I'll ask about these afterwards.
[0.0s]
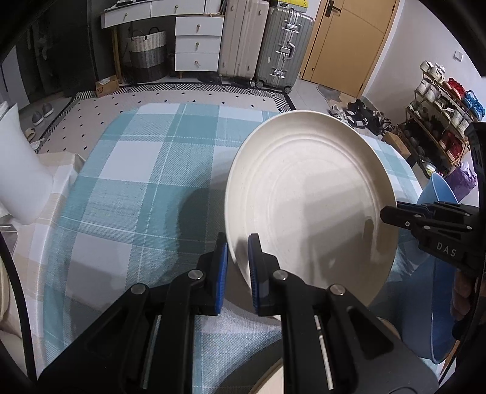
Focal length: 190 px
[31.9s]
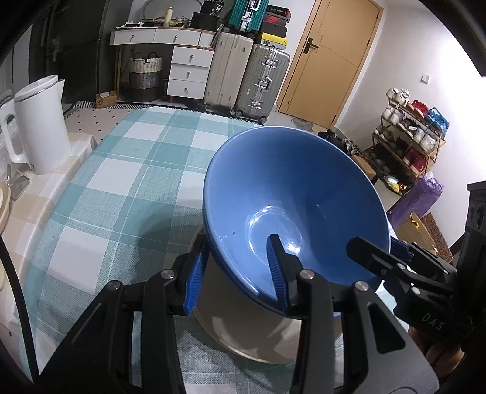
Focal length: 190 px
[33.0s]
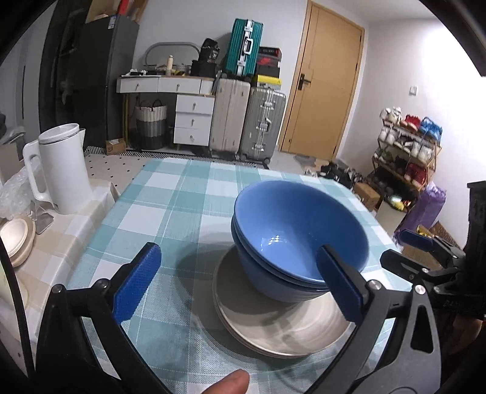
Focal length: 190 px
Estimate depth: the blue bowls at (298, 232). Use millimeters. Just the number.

314

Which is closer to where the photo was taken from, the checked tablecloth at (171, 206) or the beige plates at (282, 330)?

beige plates

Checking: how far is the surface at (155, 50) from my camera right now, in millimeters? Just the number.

1805

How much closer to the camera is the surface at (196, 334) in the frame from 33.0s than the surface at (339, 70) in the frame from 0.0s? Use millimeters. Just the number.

1823

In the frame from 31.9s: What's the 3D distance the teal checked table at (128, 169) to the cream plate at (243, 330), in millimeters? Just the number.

334

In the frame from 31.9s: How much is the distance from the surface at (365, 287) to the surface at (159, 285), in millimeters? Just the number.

87

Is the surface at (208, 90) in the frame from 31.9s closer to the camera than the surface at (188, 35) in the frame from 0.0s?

No

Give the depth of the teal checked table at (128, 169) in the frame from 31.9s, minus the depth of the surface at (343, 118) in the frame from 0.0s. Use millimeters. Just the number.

-1274

